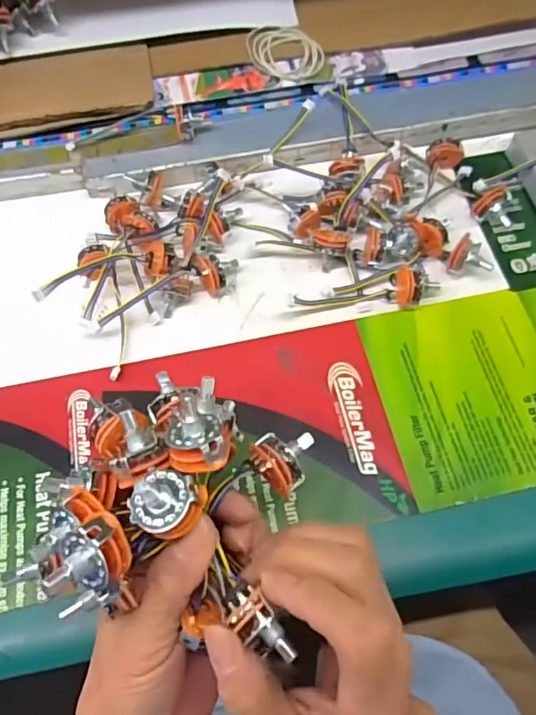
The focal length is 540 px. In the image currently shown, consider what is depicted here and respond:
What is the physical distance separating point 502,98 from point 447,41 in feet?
0.260

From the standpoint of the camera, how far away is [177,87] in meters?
0.439

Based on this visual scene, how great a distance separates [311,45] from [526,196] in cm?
21.7

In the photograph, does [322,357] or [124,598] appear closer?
[124,598]

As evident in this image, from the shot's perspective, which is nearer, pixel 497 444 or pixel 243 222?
pixel 497 444

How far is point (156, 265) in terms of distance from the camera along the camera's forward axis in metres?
0.374

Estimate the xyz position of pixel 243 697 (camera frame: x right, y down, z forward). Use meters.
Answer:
(-0.009, 0.130, 0.206)

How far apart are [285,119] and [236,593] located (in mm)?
365

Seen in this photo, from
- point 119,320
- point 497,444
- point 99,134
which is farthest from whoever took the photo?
point 99,134

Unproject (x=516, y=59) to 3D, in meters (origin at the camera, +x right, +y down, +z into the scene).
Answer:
(0.213, -0.254, 0.455)

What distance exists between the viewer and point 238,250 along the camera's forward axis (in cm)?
39.5

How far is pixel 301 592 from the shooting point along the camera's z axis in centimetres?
20.3

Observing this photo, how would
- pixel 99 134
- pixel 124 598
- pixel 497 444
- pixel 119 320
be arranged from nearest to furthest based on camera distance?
1. pixel 124 598
2. pixel 497 444
3. pixel 119 320
4. pixel 99 134

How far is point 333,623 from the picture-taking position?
19.0cm

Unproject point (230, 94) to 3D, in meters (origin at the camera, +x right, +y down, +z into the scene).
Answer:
(-0.031, -0.215, 0.437)

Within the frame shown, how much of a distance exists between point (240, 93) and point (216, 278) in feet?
0.571

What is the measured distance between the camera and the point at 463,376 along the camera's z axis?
0.358 metres

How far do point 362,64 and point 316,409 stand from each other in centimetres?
30.1

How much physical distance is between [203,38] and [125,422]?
378 mm

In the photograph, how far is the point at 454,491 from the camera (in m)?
0.324

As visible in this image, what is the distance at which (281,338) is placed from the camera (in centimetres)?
37.3

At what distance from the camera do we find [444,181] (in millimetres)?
425
